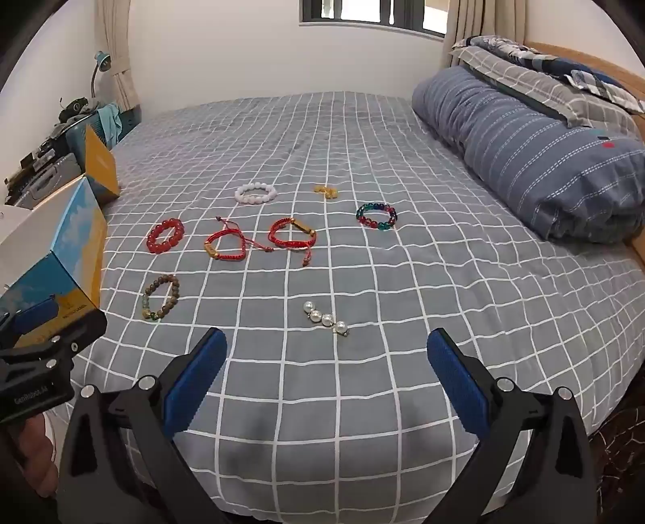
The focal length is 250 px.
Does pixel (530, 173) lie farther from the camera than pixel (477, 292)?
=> Yes.
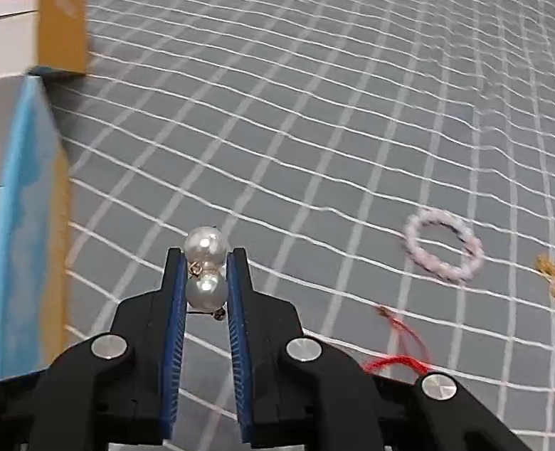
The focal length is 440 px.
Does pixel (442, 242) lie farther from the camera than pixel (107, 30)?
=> No.
